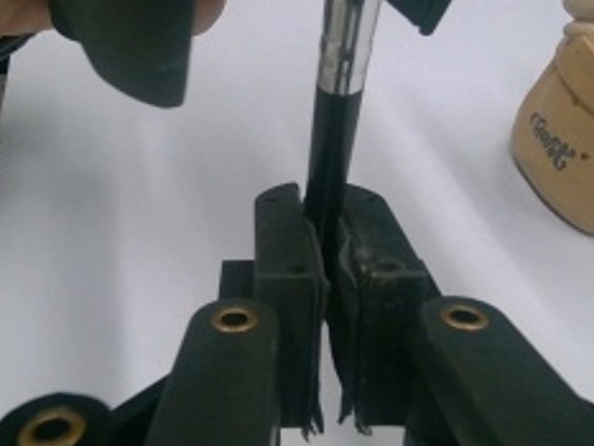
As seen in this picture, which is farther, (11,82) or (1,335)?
(11,82)

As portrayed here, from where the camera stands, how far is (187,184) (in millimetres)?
273

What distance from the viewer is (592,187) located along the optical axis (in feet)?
0.797

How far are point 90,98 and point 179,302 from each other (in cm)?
15.7

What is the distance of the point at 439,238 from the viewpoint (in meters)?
0.256

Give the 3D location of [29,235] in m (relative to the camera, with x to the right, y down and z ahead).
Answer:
(-0.123, 0.006, 0.249)

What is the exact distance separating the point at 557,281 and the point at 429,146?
3.74 inches

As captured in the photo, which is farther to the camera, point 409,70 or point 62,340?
point 409,70

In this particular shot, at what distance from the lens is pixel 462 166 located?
11.37 inches

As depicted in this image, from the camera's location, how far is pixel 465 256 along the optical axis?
250 mm

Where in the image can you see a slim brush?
[353,14]

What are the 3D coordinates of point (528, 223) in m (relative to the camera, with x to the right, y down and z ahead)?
(0.108, 0.000, 0.265)

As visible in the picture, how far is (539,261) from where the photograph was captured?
250mm

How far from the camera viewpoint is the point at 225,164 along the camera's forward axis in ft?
0.929

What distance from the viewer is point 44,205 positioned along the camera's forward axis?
0.855 ft

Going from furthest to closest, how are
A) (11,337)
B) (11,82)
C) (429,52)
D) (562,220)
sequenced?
(429,52) → (11,82) → (562,220) → (11,337)

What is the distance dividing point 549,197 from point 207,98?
0.190 metres

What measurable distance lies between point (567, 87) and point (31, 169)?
25.6cm
